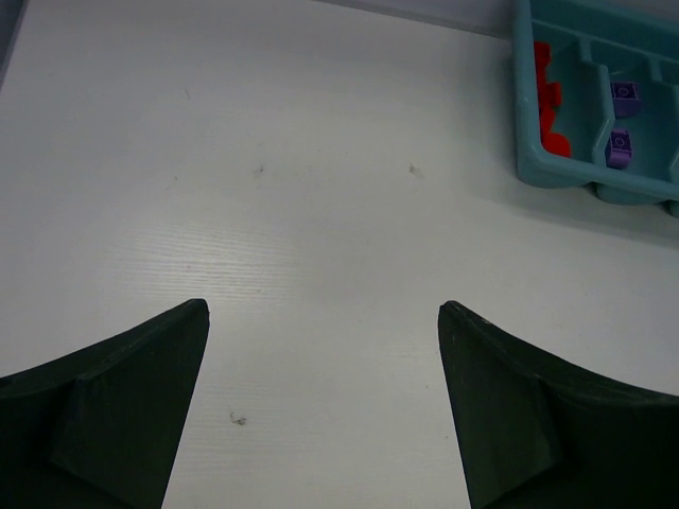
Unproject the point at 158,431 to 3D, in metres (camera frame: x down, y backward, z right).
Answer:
(0.045, -0.109, -0.047)

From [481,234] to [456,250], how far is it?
43mm

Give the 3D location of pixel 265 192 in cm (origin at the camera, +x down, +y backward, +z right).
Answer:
(-7.8, -47.7, -8.0)

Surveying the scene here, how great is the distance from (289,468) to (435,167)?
391 millimetres

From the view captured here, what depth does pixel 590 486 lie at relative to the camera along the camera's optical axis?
64 millimetres

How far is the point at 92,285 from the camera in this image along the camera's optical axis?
0.407 meters

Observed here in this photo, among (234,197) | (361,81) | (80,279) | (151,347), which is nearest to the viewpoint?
(151,347)

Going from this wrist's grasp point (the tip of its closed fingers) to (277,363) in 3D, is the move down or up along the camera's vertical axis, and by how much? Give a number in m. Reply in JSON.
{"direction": "down", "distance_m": 0.087}

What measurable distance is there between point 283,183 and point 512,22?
0.369 m

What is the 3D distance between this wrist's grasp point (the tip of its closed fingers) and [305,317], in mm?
296

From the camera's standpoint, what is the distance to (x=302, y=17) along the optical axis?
1.873 feet

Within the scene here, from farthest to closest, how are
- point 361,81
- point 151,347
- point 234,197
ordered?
point 361,81, point 234,197, point 151,347

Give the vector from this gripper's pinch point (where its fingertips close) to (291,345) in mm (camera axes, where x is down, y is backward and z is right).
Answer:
(70, -280, -40)

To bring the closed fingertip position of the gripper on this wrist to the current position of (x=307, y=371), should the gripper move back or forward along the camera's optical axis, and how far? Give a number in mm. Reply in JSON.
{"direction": "forward", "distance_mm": 275}

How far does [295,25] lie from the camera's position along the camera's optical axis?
56.3cm

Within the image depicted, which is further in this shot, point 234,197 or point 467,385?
point 234,197

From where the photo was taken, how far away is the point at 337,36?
0.573 m

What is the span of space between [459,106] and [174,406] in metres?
0.572

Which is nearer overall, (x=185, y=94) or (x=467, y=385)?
(x=467, y=385)

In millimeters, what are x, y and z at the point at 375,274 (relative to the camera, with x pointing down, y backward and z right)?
(15, -473, 45)

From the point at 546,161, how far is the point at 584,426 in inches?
18.33

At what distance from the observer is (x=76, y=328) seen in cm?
39.3

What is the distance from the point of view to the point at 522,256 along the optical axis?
0.522m

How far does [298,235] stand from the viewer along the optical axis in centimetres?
46.8

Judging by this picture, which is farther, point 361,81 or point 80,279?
point 361,81

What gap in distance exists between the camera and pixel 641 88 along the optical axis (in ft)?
2.020

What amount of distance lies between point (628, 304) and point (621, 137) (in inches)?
9.52
